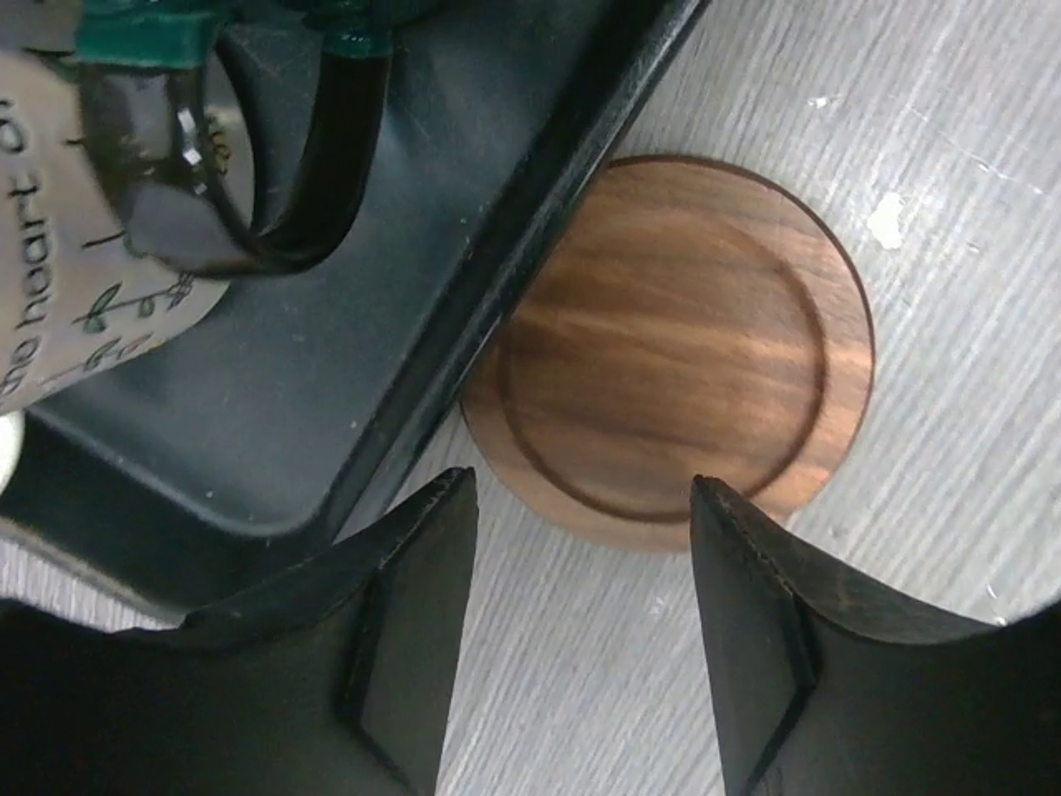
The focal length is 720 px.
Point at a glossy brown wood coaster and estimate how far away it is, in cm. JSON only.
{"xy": [673, 368], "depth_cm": 15.6}
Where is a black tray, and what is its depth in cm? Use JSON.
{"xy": [224, 455], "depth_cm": 17.9}
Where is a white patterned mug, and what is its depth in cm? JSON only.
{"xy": [29, 299], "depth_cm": 9.9}
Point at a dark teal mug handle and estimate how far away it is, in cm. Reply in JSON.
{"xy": [146, 40], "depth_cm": 7.9}
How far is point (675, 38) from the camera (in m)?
0.115
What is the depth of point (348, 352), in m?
0.164
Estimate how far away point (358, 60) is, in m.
0.129
